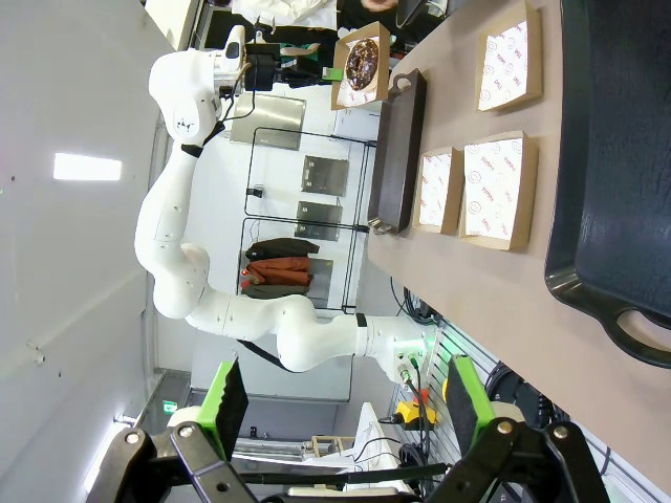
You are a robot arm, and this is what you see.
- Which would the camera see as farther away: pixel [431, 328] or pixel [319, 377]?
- pixel [319, 377]
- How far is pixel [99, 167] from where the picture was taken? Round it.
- ~2.6 metres
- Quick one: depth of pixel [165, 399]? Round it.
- ~4.0 metres
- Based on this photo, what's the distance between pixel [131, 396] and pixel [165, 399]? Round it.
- ~0.6 metres
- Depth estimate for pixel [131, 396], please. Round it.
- ~3.5 metres
